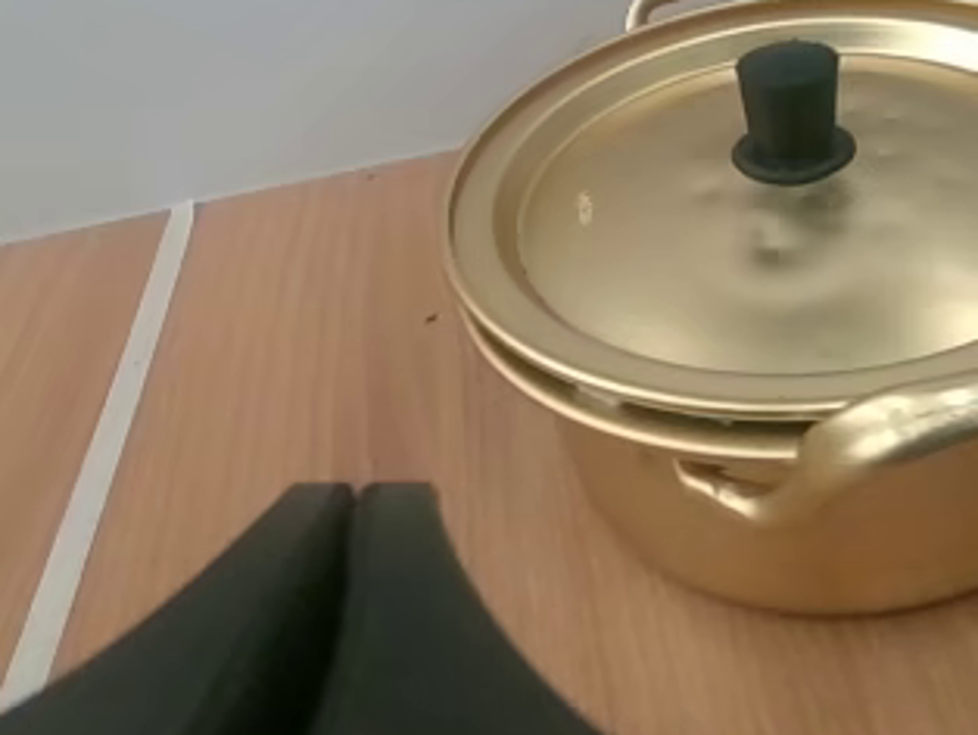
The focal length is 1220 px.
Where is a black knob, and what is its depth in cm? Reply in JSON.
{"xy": [792, 113], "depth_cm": 26.6}
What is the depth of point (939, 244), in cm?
24.6
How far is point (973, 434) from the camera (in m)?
0.184
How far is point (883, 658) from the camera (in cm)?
25.6
